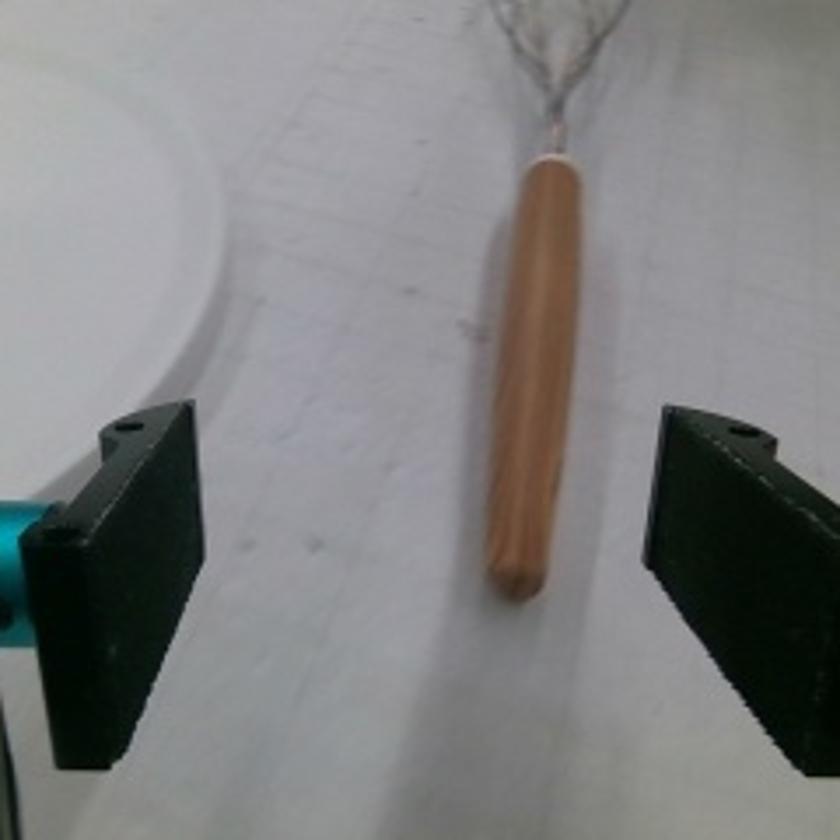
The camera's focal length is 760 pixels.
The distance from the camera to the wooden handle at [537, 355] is 7 inches.
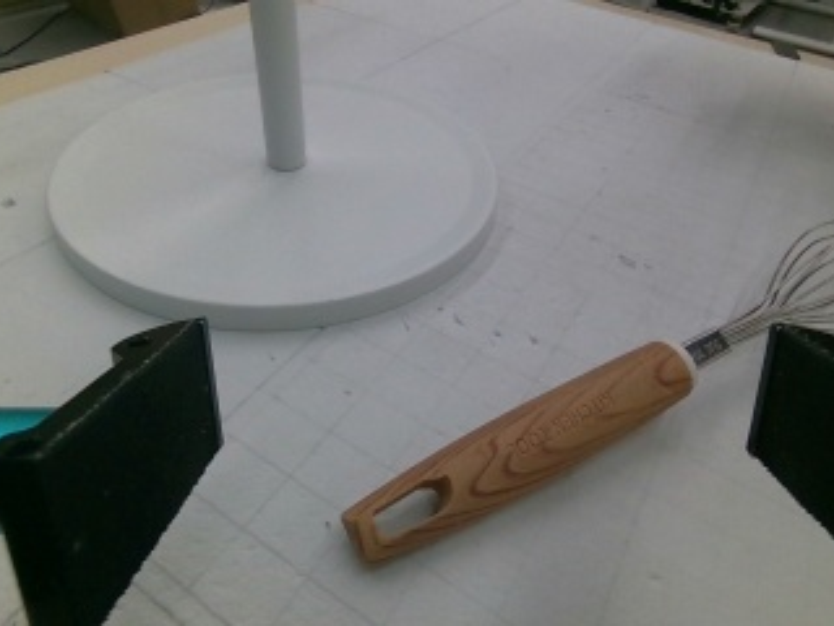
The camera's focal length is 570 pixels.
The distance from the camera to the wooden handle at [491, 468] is 6 inches.
